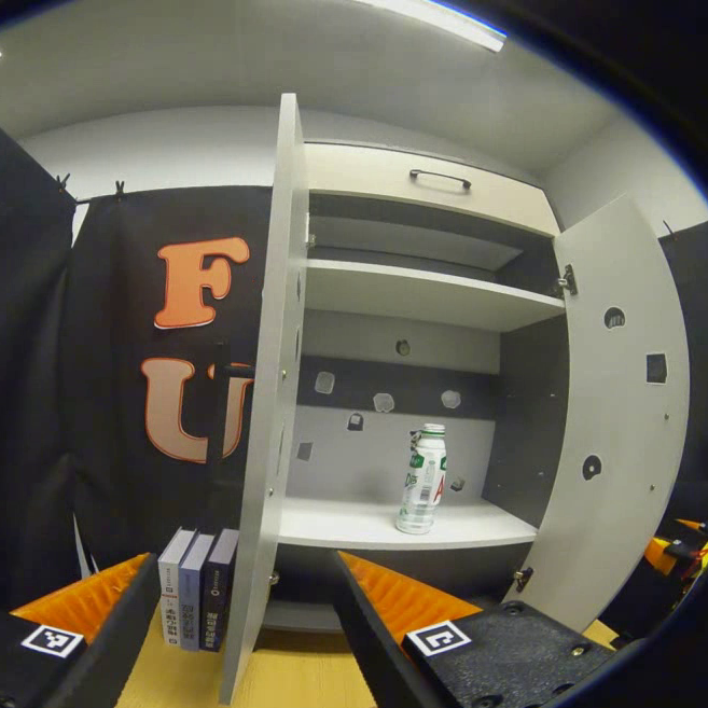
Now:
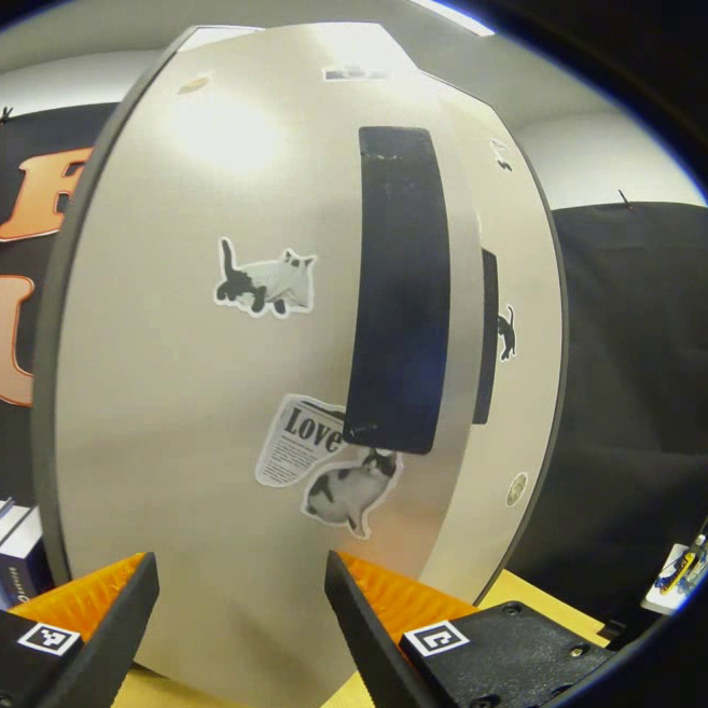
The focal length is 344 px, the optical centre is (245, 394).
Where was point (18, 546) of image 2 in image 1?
[223, 557]
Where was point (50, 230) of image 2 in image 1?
[202, 321]
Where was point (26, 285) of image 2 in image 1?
[188, 367]
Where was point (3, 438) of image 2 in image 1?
[167, 483]
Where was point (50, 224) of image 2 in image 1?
[201, 316]
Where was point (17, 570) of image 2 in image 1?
[220, 573]
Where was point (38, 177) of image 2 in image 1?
[179, 267]
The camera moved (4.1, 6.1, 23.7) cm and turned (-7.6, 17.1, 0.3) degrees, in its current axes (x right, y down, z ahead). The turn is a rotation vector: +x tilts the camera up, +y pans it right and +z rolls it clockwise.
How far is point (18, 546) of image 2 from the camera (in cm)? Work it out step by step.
In image 1: (223, 557)
Lens distortion: too large to triangulate
Depth by eye ≈ 25.4 cm
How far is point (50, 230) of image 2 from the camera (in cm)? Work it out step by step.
In image 1: (202, 321)
Lens distortion: too large to triangulate
Depth by eye ≈ 58.2 cm
